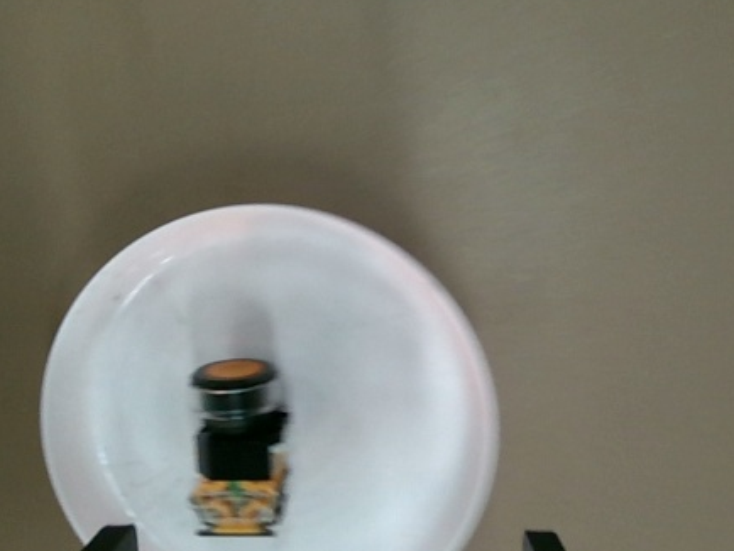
The surface at (389, 92) is how far from the camera?
Approx. 268 millimetres.
Find the depth of the surface at (54, 538).
Approx. 295 millimetres.
For the log: distance between the surface at (197, 230) and the surface at (418, 447)?
Approx. 127 millimetres.
In this picture, how far from the camera is the surface at (328, 430)?
Approx. 277 millimetres.
The surface at (110, 370) — depth?
Approx. 278 millimetres.
Is the surface at (418, 447) more distant from the camera than 400 millimetres?
No.
distance camera the surface at (298, 365)
Approx. 275 millimetres.
